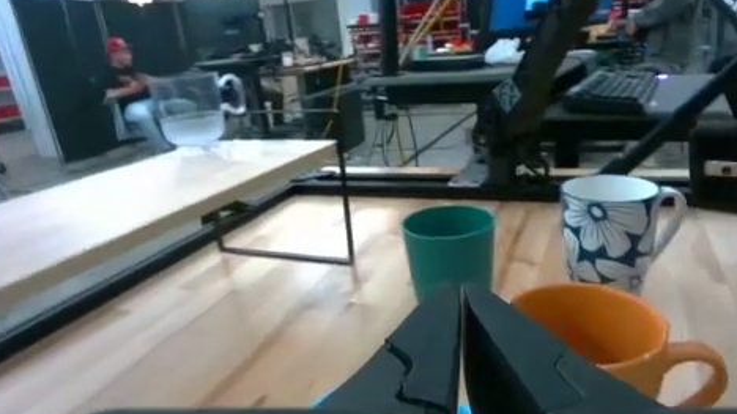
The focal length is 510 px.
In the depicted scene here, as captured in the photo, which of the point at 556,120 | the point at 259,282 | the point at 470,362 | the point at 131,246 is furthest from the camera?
the point at 556,120

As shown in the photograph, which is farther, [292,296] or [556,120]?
[556,120]

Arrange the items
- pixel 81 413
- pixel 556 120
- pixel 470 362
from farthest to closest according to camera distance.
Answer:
pixel 556 120 > pixel 81 413 > pixel 470 362

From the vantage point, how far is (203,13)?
3680mm

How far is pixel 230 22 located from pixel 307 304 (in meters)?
3.616

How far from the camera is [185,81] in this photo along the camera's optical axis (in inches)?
22.57

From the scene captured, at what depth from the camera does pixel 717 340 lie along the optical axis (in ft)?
1.393

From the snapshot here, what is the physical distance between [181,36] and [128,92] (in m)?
0.598

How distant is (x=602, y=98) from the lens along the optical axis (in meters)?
0.991

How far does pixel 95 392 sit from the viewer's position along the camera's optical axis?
1.414ft

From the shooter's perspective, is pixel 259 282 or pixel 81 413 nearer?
pixel 81 413

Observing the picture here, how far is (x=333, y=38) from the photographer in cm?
407.0

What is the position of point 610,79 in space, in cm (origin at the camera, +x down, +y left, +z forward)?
(-29.4, -55.7, 113.0)

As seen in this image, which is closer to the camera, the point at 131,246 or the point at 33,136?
the point at 131,246

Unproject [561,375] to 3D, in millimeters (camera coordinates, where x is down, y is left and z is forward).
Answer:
(22, -25, 64)

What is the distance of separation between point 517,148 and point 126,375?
584mm

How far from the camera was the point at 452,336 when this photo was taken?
0.254ft

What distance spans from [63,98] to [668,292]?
13.926ft

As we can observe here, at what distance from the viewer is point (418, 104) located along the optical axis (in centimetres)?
116.8

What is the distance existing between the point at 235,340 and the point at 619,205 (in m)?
0.370

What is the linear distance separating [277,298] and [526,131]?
42.1 cm

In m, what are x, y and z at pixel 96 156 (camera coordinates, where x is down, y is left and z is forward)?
(-0.375, 2.021, 3.999)

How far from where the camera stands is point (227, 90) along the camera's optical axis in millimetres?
639
